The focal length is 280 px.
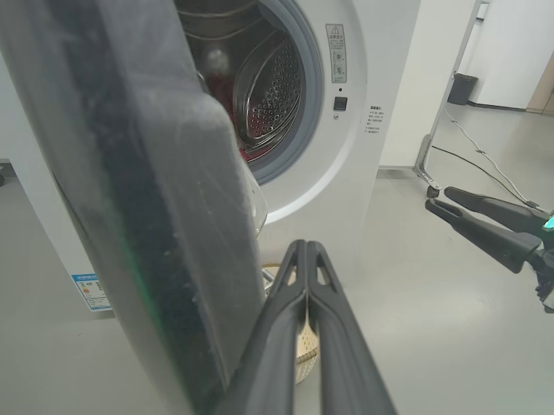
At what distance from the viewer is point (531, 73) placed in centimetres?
248.5

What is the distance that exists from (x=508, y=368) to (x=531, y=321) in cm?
18.4

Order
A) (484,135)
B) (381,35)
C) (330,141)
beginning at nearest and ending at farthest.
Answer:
(381,35), (330,141), (484,135)

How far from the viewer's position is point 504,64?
2.44 meters

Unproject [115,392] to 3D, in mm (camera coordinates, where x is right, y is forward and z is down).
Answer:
(-271, 497, 312)

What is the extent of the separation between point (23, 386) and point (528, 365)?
96.5 cm

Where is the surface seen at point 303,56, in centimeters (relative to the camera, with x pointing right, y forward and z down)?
(3.6, 38.6, -21.1)

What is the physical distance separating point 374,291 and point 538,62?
3.37 m

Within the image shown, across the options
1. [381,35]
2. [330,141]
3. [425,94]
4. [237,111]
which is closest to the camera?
[381,35]

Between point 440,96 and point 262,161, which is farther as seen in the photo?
point 440,96

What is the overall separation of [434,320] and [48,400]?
76.0 cm

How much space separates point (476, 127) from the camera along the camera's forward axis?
2.06 metres

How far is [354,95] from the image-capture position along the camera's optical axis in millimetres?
429

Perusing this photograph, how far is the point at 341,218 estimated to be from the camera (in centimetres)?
55.3

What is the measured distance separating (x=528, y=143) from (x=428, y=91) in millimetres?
1550

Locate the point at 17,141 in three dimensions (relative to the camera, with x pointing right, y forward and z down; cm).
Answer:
(-34.1, 39.1, -8.7)

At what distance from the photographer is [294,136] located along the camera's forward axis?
18.01 inches

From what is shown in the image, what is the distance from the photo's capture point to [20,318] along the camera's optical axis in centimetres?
60.4

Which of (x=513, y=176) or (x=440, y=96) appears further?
(x=513, y=176)

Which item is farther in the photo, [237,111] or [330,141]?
[237,111]

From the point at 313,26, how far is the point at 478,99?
318.7 cm

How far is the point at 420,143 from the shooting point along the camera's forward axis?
3.761ft

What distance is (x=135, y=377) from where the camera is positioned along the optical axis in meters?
0.52
